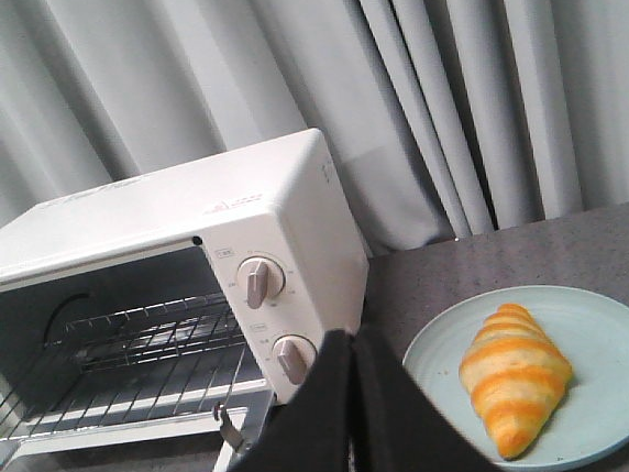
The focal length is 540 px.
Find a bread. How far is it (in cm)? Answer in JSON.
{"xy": [516, 375], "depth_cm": 39.0}
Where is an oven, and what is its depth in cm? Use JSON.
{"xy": [309, 222], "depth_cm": 44.3}
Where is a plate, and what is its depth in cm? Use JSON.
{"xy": [616, 354], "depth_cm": 42.6}
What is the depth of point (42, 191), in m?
0.74
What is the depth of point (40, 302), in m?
0.58
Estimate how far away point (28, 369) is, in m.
0.55
